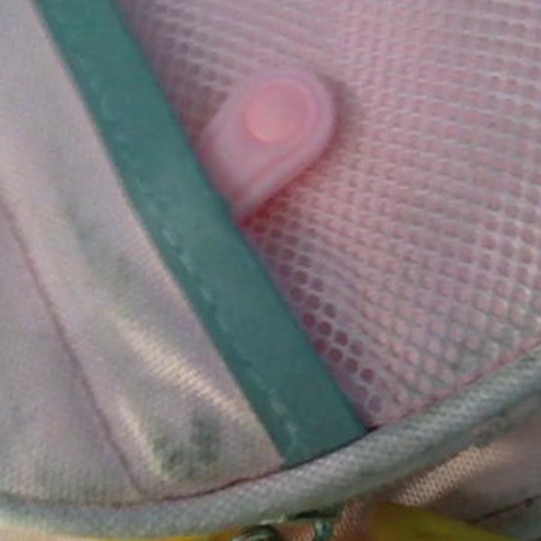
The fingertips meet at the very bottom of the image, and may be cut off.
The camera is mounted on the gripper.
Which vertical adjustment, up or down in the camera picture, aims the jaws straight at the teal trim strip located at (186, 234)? Up
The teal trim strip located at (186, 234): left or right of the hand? Left
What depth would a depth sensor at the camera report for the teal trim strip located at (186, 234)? 68 millimeters
